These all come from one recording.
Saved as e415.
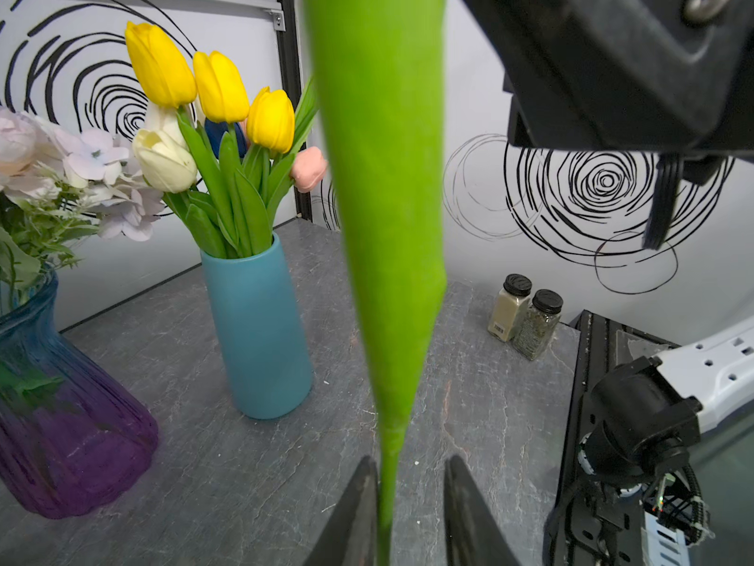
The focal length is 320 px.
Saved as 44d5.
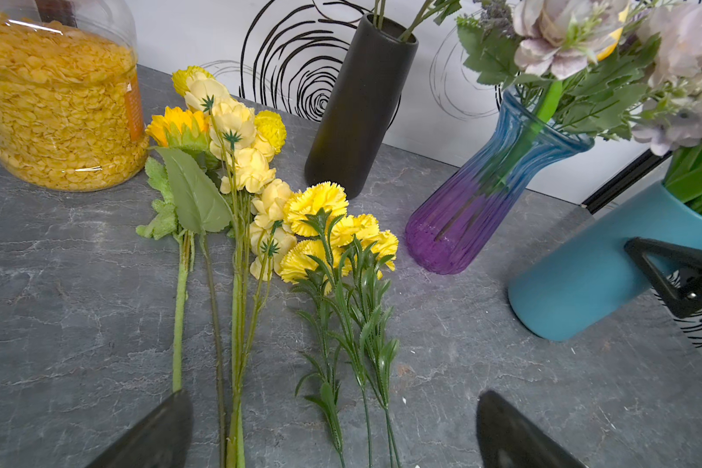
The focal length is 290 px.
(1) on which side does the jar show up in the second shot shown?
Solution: Left
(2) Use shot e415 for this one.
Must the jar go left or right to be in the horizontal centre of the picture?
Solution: Left
